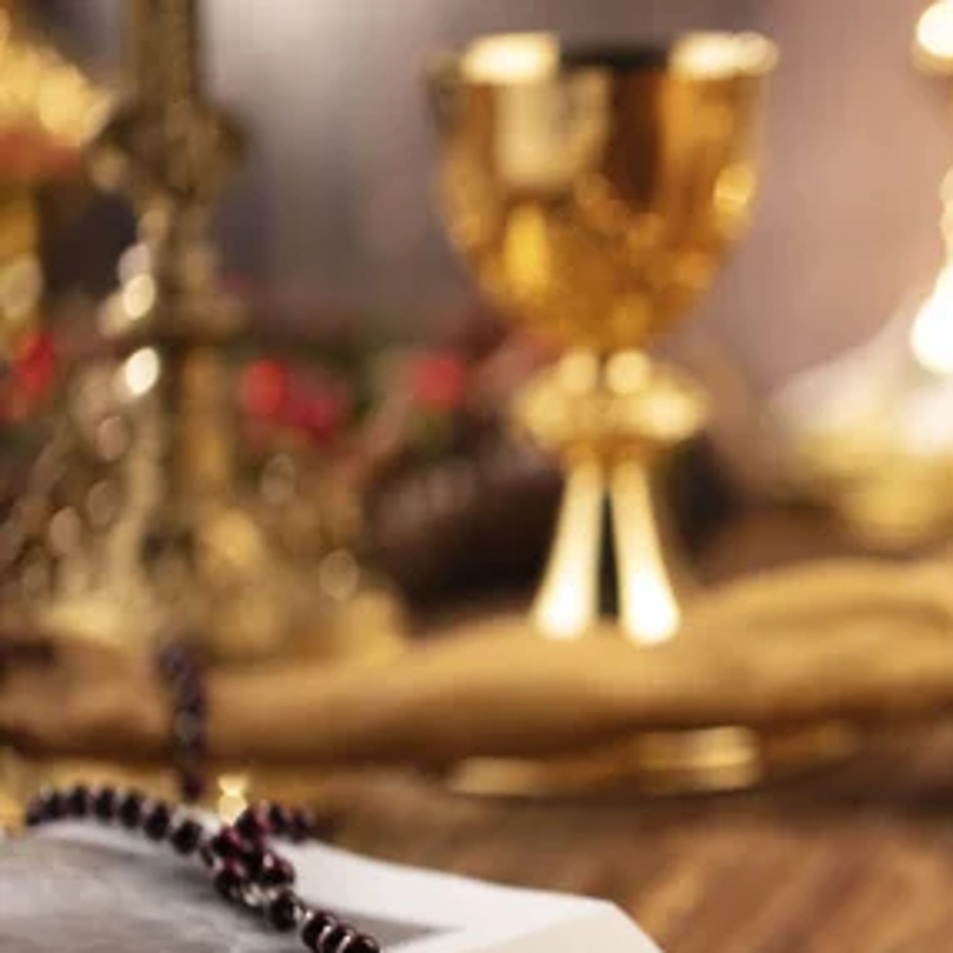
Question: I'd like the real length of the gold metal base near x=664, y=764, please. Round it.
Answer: 11 cm.

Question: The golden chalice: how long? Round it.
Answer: 20 cm.

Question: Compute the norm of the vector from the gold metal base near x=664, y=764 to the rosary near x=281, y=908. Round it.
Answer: 28 cm.

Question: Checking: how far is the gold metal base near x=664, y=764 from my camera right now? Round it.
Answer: 118 cm.

